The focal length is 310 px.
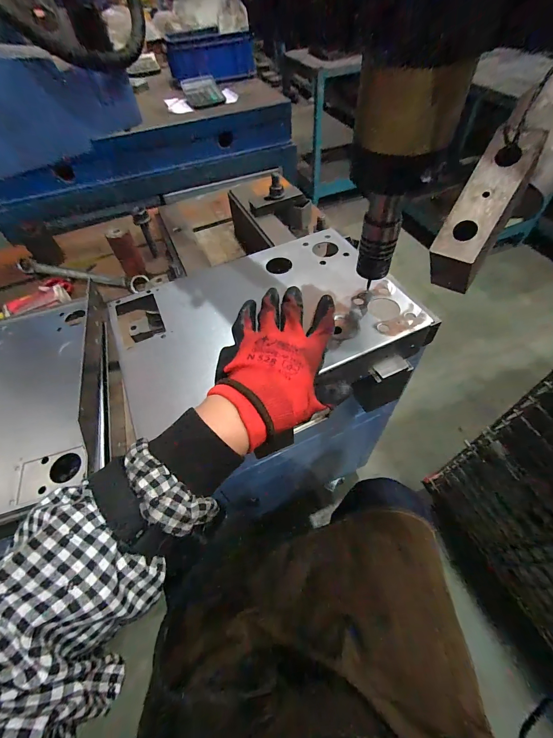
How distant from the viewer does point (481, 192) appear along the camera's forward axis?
0.160 metres

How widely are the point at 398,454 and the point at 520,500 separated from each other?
1.634ft

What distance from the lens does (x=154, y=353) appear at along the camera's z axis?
1.028ft

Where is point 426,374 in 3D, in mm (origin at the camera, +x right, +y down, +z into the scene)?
(627, 23, 1292)

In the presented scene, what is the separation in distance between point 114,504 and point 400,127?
12.02 inches

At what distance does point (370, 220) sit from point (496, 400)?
1.324m

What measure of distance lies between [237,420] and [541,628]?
3.374 feet

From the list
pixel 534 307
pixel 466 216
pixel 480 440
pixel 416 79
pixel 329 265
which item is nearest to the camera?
pixel 466 216

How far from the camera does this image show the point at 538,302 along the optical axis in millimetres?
1286

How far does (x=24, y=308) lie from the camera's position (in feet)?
1.694

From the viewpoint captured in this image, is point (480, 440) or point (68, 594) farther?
point (480, 440)

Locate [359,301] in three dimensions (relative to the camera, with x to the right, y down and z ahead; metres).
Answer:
(0.089, -0.073, 0.332)

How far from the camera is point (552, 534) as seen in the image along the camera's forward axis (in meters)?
0.633

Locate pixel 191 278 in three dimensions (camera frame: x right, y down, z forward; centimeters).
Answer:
(-10.6, -11.2, 38.3)

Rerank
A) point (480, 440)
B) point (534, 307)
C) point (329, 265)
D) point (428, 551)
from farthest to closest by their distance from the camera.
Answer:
point (534, 307)
point (480, 440)
point (428, 551)
point (329, 265)

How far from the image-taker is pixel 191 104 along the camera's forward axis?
1.032 metres

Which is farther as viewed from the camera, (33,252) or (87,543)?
(33,252)

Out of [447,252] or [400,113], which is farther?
[400,113]

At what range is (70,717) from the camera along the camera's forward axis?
0.151m

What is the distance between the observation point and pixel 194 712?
360 millimetres

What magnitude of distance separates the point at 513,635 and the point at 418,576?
27.70 inches

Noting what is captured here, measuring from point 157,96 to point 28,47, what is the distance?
0.780 meters

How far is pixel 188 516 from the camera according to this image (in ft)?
0.627
